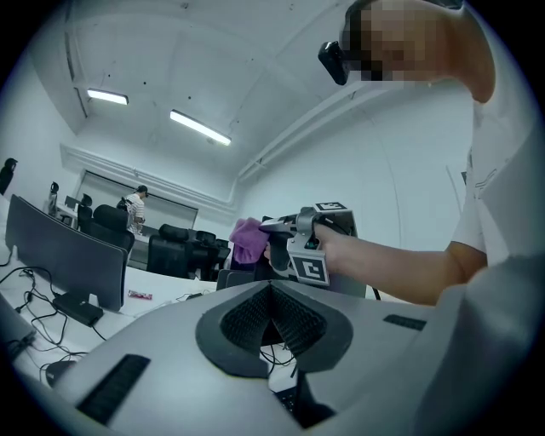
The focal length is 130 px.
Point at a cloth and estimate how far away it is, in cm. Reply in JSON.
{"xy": [249, 241], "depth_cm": 27.0}
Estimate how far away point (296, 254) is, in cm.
18.0
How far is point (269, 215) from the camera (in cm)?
237.1
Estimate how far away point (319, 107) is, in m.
1.245
